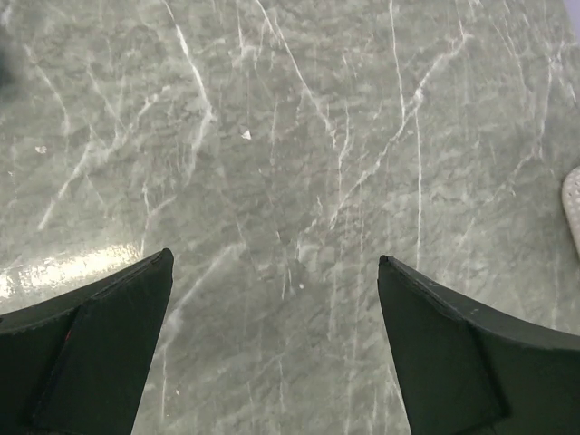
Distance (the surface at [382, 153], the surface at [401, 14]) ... 19.9 cm
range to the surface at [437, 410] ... 9.0 cm
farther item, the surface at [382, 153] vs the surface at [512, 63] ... the surface at [512, 63]
